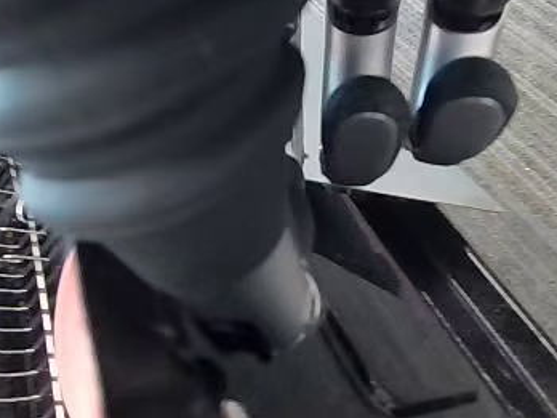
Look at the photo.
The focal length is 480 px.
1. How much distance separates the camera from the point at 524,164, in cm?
It's about 62.6 cm away.
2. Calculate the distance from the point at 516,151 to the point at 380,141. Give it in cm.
Estimated: 59.3 cm.
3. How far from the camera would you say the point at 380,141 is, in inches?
Maybe 4.5 in.
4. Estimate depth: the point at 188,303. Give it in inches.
I'd estimate 3.9 in.
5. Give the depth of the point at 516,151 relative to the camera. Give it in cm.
Its depth is about 63.2 cm.
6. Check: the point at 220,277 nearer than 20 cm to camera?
yes
